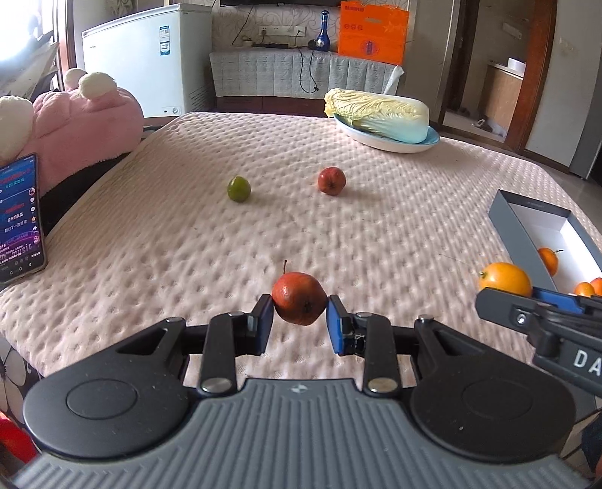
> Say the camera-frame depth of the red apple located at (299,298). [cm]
I'd estimate 14.2 centimetres.
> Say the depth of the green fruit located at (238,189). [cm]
I'd estimate 30.0 centimetres.
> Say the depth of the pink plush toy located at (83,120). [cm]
I'd estimate 28.1 centimetres.
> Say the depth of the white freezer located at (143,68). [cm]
I'd estimate 133.3 centimetres.
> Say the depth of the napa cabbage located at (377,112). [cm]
I'd estimate 44.3 centimetres.
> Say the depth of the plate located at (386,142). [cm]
I'd estimate 41.3 centimetres.
